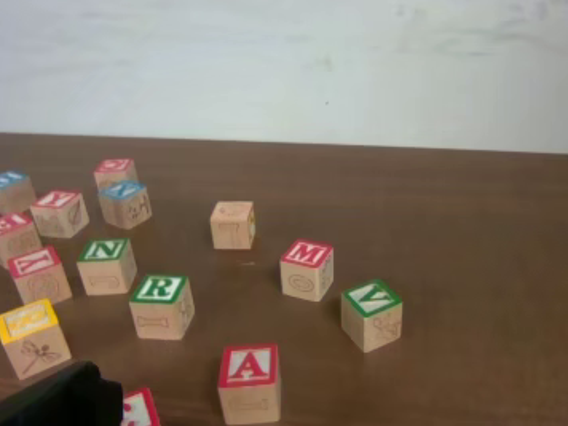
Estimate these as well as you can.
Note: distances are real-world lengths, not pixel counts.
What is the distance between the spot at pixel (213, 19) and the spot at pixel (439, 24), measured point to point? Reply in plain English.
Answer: Looks like 24.8cm.
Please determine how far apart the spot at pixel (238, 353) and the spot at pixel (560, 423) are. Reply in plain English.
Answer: Straight line: 18.5cm.
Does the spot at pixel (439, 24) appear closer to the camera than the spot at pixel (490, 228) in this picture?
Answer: No.
